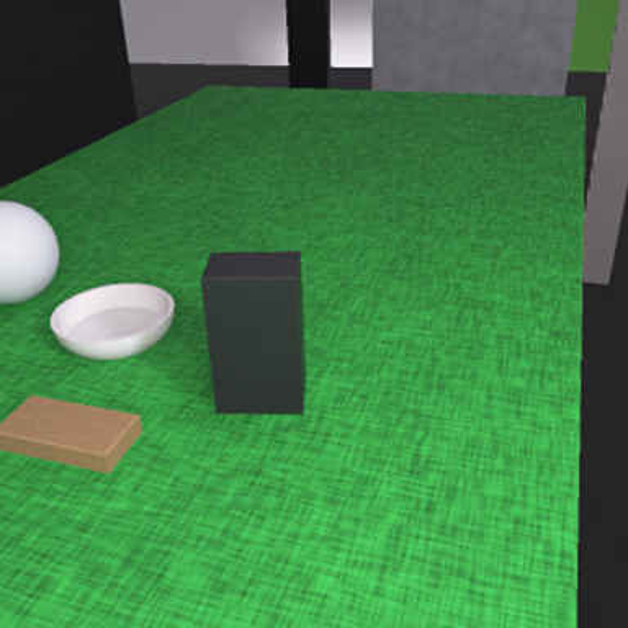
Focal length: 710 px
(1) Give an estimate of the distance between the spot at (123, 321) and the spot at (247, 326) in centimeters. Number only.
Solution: 13.7
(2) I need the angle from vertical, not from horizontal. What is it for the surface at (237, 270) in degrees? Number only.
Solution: 88
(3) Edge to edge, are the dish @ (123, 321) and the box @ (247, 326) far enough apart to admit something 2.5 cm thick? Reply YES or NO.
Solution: YES
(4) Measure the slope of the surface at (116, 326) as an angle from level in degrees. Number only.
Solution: 0
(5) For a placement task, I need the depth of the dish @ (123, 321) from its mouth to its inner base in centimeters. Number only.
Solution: 1.3
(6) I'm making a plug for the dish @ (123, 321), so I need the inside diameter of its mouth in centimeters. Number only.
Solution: 6.7
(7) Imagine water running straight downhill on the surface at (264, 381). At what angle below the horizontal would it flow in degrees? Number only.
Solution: 90
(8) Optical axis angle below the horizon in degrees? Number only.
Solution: 29
